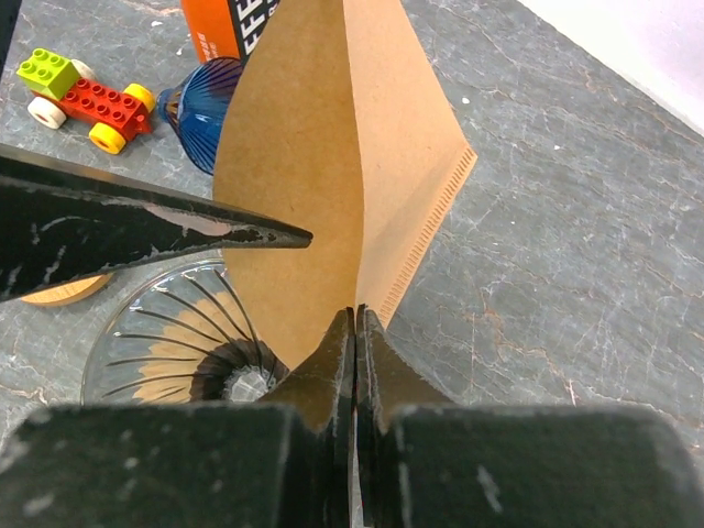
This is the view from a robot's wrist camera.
- Camera distance of the toy brick car at 86,98? [centimetres] Return JSON.
- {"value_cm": 41.3}
- Identify the one closer to the camera: the spot at pixel 635,266 or the brown paper coffee filter at 338,166. Return JSON.
- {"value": "brown paper coffee filter at 338,166"}
- What is the distance between the orange box at 222,23 and the blue fluted cup at 199,95, measured point to point? [centimetres] Return JSON.
- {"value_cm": 6.2}
- depth of the spot at pixel 392,98
[centimetres] Return JSON.
- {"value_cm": 13.2}
- Need depth of the blue fluted cup at 199,95 from the camera. [centimetres] Return JSON.
- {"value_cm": 39.2}
- Which of these is closer to the viewer: the orange box at 222,23 or the spot at pixel 205,263? Return JSON.
- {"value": "spot at pixel 205,263"}
- Camera distance of the spot at pixel 662,173? [centimetres] Return JSON.
- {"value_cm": 43.9}
